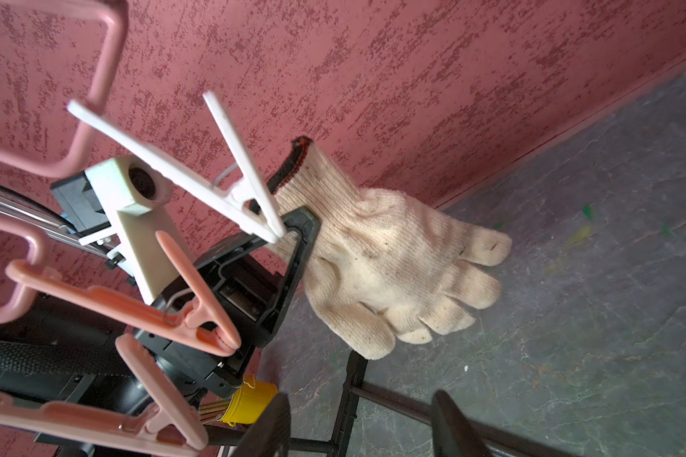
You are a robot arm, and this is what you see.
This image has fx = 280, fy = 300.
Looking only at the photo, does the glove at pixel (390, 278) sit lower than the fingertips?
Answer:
No.
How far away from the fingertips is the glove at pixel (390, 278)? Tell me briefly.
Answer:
My estimate: 10.5 cm.
